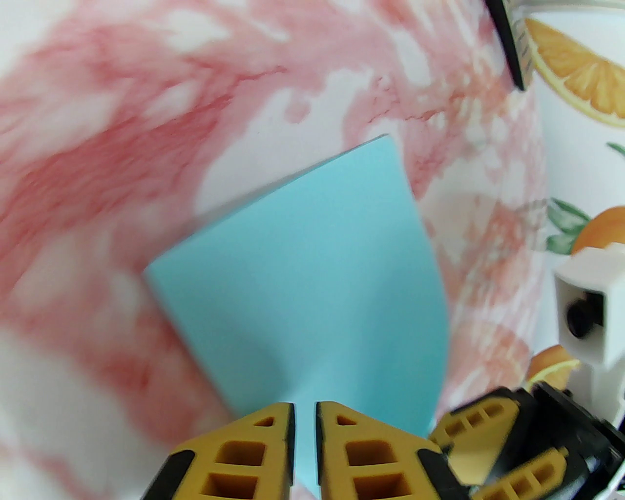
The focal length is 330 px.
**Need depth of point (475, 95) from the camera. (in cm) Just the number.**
17.9

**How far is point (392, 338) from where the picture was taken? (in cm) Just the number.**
13.4

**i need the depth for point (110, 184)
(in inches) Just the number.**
2.4

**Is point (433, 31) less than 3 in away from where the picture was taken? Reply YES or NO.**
NO

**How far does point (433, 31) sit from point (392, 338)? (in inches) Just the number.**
6.5

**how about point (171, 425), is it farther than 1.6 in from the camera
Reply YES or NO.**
YES

